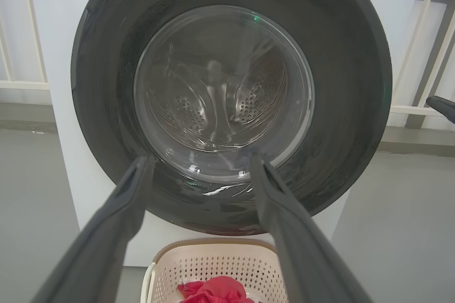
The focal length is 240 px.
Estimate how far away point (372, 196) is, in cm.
100.2
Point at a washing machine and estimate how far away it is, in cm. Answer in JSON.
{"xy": [221, 46], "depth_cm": 41.8}
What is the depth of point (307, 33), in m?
0.360
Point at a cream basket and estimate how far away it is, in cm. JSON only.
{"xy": [196, 260], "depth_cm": 57.9}
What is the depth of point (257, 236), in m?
0.574
